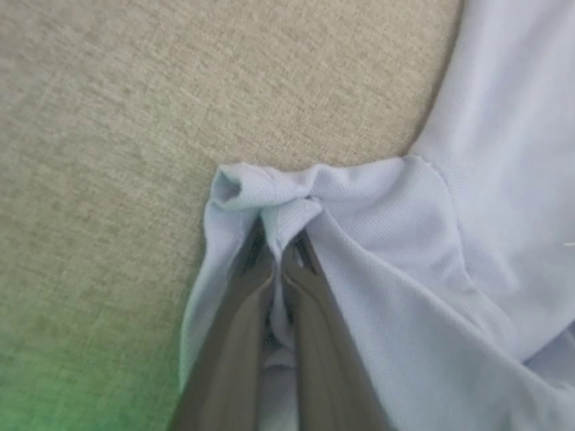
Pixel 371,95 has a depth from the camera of 10.9 centimeters.
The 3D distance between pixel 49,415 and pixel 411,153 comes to 13.3 centimeters.
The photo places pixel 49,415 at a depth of 7.2 centimeters.
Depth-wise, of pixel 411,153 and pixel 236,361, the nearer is pixel 236,361.
